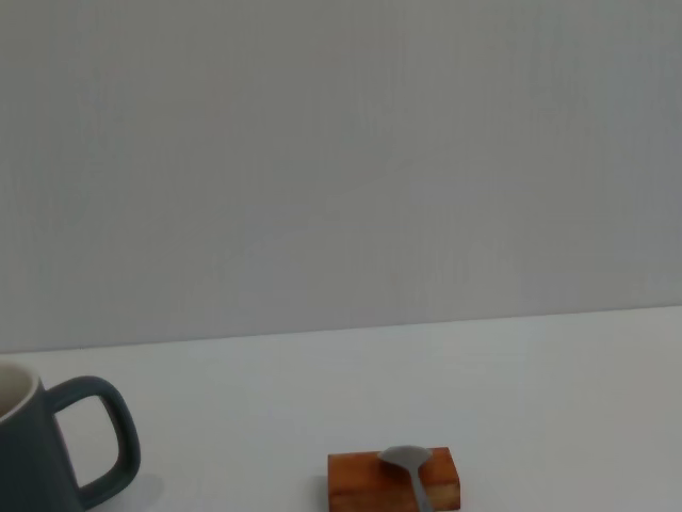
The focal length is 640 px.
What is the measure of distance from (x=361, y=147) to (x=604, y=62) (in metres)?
0.183

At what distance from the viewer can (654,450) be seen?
342mm

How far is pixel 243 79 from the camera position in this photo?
0.448m

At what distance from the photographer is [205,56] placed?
44.1 centimetres

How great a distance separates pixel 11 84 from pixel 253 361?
252 millimetres

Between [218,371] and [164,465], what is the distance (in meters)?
0.114

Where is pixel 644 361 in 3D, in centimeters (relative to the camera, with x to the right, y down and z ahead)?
(20.3, 7.1, 44.6)

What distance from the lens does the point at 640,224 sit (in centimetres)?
50.9

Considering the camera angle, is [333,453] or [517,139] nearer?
[333,453]

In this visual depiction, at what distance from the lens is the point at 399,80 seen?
1.501 ft

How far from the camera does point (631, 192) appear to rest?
1.640ft

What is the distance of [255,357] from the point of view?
478 mm

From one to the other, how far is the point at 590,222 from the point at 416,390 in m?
0.205

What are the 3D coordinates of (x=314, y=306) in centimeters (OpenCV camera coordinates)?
(-2.7, 3.9, 51.2)

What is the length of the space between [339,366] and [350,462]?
0.143 m

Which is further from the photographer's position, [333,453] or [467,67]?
[467,67]

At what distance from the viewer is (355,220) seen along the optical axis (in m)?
0.490

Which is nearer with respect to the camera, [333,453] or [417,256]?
[333,453]

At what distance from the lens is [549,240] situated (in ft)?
1.665

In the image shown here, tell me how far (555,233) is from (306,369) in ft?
0.726

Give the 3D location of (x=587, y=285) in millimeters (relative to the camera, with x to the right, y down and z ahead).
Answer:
(193, 22, 523)
